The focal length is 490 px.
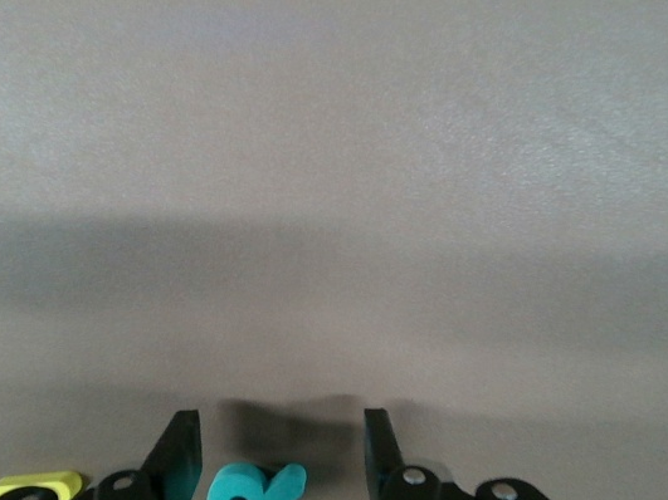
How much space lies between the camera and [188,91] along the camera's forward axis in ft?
0.525

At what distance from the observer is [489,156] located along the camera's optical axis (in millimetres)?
161

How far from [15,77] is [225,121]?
74 millimetres

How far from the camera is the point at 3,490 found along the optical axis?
0.167m

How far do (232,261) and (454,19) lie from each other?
10.7cm

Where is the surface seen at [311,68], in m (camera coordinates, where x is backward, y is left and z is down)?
(-0.159, 0.008, -0.059)

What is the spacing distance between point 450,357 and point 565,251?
52 millimetres

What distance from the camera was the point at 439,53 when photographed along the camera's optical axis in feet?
0.519

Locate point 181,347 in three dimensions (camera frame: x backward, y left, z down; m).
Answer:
(-0.168, 0.053, 0.034)

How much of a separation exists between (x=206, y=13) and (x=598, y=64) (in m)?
0.127

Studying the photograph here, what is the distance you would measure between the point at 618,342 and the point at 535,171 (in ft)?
0.211

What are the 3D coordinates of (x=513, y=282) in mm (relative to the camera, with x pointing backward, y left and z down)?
(-165, -60, 11)

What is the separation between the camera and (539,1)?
156 millimetres

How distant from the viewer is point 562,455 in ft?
0.558

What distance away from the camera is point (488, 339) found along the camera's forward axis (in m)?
0.167

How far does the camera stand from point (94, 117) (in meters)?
0.161

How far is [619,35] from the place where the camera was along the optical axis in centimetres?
15.7
